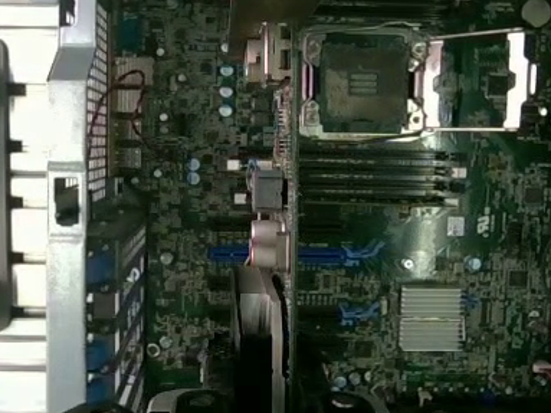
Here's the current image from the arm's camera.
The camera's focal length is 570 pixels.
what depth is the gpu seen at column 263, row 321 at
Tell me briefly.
Estimated at 0.141 m.
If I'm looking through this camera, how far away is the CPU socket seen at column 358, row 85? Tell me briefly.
Depth: 0.380 m.
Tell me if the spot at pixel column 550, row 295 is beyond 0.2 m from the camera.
Yes
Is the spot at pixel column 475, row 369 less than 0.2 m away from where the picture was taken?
No
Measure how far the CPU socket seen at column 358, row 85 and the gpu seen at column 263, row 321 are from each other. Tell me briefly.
0.269 m
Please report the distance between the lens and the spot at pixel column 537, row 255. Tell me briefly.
Close to 0.406 m.
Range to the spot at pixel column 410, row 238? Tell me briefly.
0.397 m.
